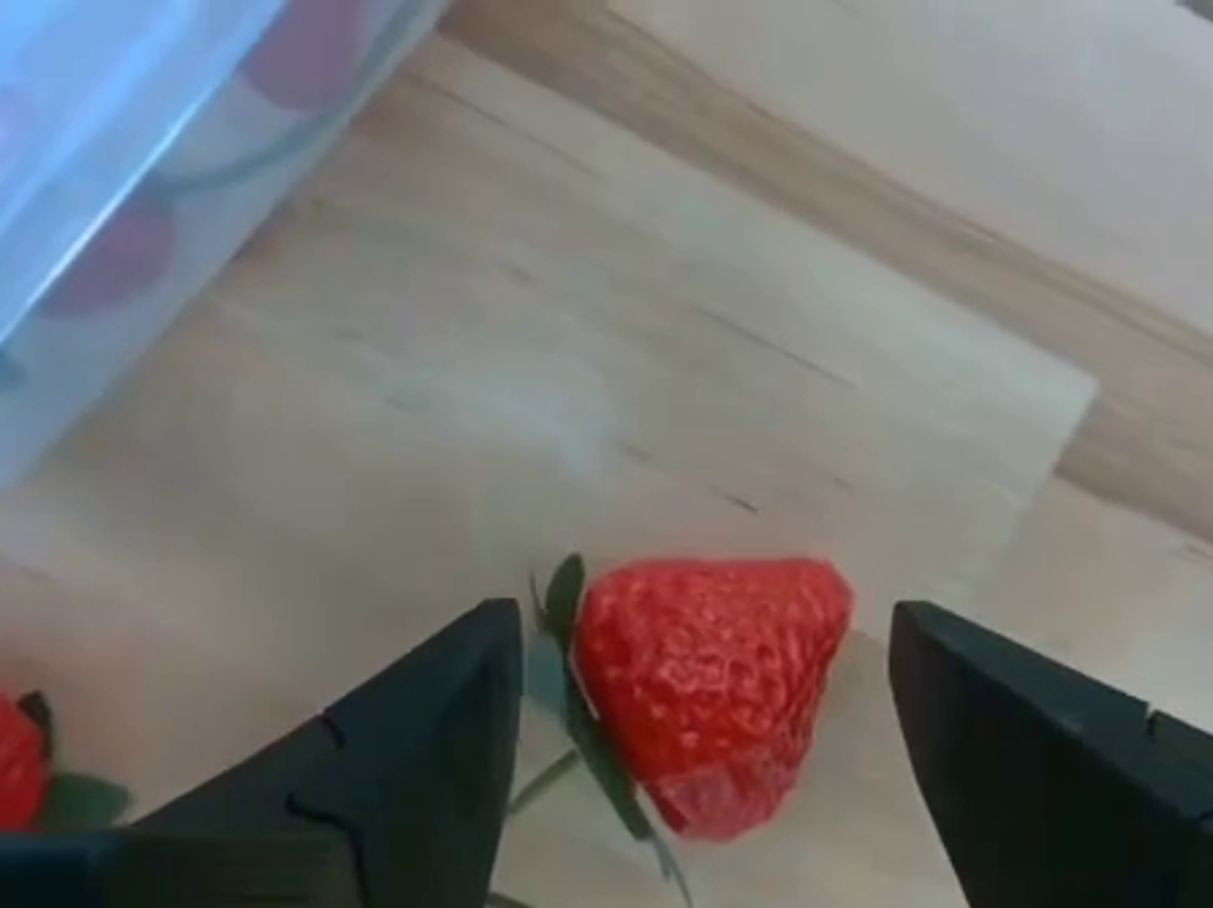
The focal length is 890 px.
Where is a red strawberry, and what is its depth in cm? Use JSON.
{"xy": [708, 642], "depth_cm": 10.5}
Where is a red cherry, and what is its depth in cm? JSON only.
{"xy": [303, 63], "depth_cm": 10.9}
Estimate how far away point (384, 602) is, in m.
0.120
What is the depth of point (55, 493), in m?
0.119
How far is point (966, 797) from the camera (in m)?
0.088
